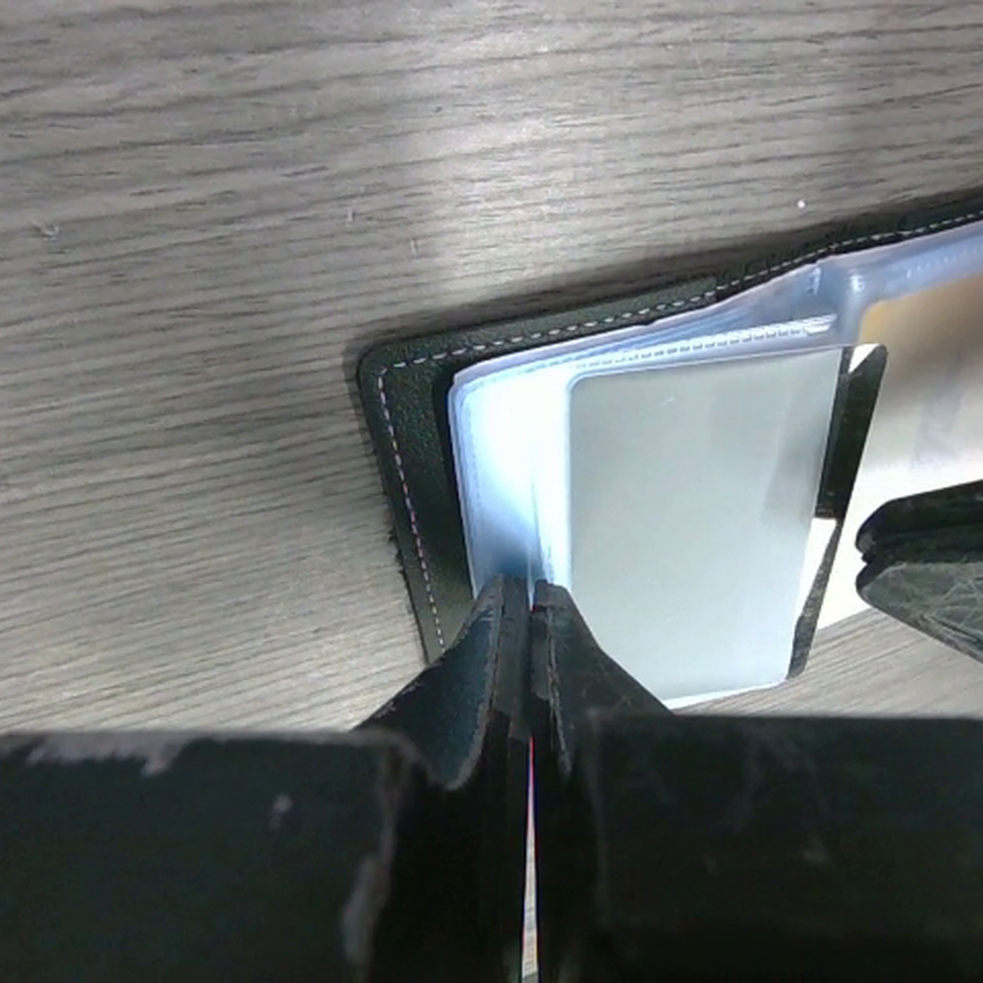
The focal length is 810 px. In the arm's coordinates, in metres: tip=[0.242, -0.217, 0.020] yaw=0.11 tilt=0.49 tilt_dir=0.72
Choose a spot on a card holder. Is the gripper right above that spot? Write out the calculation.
Card holder: pixel (408, 373)
Going straight down, the gripper lands at: (507, 565)
Offset right in the picture ≈ -0.017 m
Offset up in the picture ≈ 0.046 m
Picture right, in the arm's axes = (cos(yaw), sin(yaw)) = (cos(0.11), sin(0.11)) = (0.994, 0.110)
Picture up, in the arm's axes = (-sin(yaw), cos(yaw)) = (-0.110, 0.994)
Move = offset right × picture right + offset up × picture up = -0.017 × (0.994, 0.110) + 0.046 × (-0.110, 0.994) = (-0.022, 0.044) m
Goal = tip + move = (0.242, -0.217) + (-0.022, 0.044) = (0.220, -0.173) m
Length of the move = √((-0.022)² + 0.044²) = 0.049 m
Lined up (within 0.02 m)? 0.049 ≥ 0.02, so no
